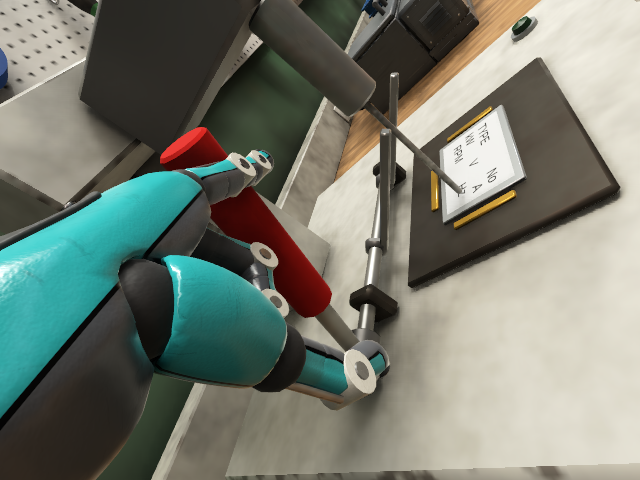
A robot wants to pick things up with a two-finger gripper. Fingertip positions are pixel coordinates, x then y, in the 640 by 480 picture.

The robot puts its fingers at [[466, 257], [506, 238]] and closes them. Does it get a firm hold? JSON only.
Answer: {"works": false, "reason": "too_narrow"}

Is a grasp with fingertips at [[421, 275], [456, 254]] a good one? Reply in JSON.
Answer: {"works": false, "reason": "too_narrow"}

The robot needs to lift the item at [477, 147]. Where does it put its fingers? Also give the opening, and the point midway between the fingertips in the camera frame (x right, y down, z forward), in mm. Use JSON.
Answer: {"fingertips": [[380, 151], [432, 109]], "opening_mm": 41, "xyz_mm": [52, -66, 216]}

